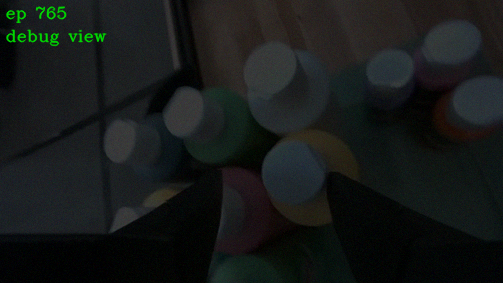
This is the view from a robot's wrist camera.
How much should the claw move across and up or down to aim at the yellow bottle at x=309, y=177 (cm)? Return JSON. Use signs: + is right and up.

{"right_cm": 1.3, "up_cm": 0.6}

